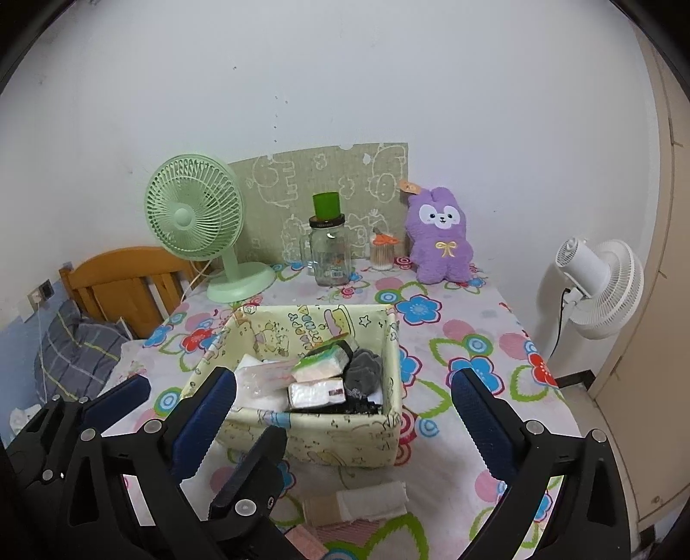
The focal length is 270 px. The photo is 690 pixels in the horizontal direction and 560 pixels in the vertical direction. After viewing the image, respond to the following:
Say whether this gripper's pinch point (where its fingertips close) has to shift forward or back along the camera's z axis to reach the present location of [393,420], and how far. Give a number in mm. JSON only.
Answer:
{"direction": "forward", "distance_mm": 44}

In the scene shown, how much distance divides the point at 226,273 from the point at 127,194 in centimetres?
48.6

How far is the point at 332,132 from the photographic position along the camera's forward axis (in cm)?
51.4

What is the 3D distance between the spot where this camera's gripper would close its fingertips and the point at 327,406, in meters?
0.12

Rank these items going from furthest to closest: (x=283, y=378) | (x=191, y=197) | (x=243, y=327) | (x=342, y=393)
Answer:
(x=191, y=197), (x=243, y=327), (x=283, y=378), (x=342, y=393)

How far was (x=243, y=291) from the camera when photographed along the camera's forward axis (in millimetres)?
544

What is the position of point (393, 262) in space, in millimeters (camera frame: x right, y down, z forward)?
(116, -75, 596)

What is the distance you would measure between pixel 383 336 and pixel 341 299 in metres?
0.21

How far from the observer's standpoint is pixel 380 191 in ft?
1.90

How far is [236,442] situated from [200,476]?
0.08 meters

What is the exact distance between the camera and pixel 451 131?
48.7 cm

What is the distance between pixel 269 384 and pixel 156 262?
66.8 centimetres

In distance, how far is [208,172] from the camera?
14.68 inches

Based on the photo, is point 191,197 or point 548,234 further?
point 548,234

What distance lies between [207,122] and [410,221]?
0.56 meters

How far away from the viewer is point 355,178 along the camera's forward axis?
1.867 feet

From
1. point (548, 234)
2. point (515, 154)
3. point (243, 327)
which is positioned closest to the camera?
point (243, 327)

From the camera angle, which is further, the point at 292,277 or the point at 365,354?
the point at 292,277

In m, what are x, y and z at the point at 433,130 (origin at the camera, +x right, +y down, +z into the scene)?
(0.205, -0.374, 0.492)

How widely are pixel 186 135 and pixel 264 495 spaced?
754 mm

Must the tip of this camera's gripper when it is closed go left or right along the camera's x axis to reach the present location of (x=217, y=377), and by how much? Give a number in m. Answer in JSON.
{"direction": "left", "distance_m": 0.052}

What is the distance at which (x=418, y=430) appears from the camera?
0.833 feet

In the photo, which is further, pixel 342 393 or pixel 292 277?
pixel 292 277

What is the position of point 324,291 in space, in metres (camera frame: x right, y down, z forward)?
(-0.038, -0.008, 0.535)

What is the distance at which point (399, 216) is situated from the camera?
0.61 meters

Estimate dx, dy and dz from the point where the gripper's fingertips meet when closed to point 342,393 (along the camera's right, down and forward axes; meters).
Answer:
(-0.002, 0.054, 0.105)

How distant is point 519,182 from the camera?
20.63 inches
